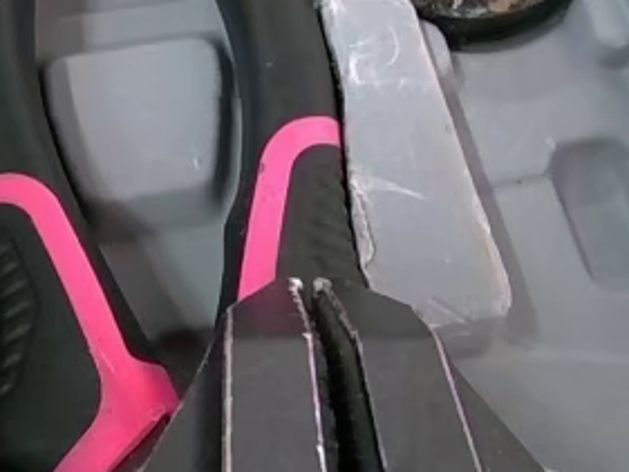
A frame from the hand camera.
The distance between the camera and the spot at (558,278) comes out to 4.6 in.
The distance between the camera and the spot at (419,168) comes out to 4.6 in.
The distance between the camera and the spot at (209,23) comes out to 5.0 in.
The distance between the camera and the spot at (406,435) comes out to 2.6 in.
